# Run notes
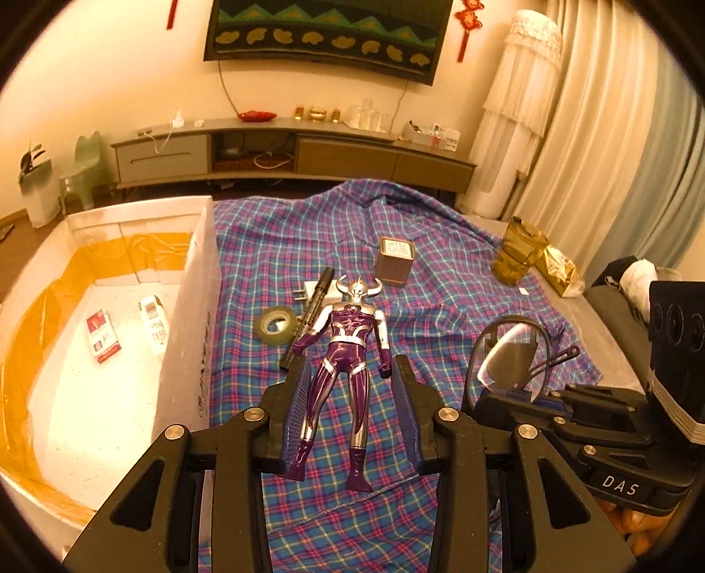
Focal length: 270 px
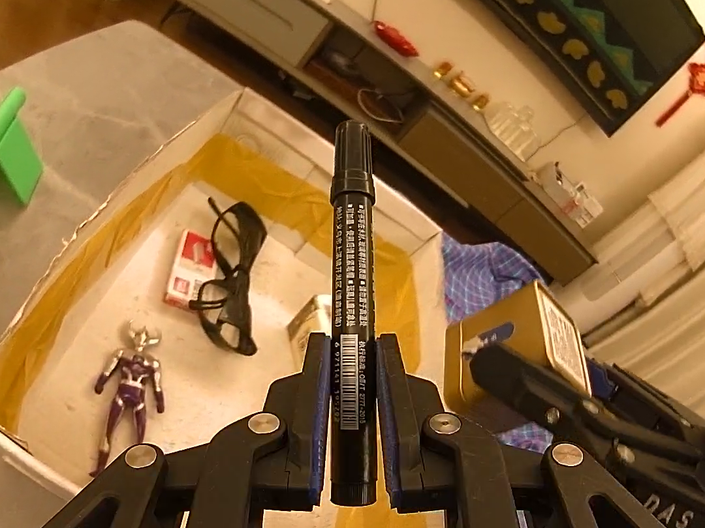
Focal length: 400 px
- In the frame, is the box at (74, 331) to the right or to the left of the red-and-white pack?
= left
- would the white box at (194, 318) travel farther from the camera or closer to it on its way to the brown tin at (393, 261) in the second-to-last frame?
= farther
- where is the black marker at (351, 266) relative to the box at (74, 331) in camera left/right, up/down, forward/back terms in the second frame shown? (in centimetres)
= right by 17.8; up by 5.0; back by 8.5
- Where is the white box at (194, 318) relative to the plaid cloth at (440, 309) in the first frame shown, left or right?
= left
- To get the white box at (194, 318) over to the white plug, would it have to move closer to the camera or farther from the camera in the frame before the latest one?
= farther
